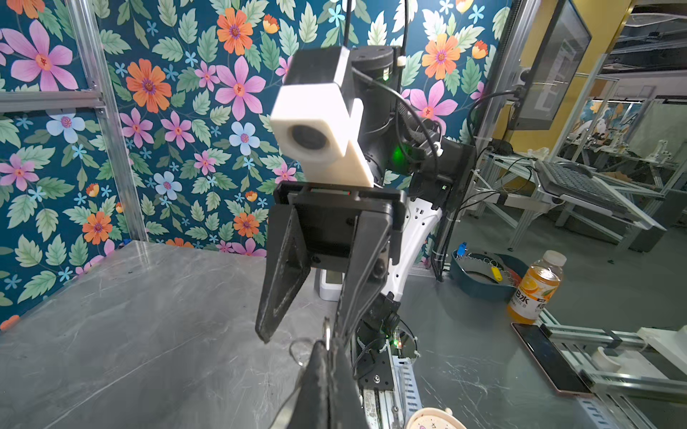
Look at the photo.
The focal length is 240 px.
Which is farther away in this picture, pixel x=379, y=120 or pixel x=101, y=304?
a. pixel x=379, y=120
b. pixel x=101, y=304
b.
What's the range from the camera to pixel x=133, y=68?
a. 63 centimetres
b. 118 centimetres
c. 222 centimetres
a.
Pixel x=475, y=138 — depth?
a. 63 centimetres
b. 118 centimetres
a.
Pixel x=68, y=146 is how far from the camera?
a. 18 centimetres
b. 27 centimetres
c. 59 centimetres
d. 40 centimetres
c.
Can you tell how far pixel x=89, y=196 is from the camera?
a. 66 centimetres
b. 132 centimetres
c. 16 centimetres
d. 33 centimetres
a.
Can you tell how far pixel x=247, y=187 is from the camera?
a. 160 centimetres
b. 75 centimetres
b.
